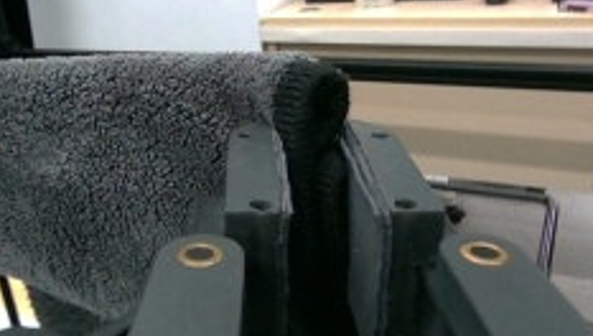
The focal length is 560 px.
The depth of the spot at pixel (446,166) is 57.4 inches.
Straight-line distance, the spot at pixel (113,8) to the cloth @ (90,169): 65.1 inches.
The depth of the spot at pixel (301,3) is 62.0 inches.
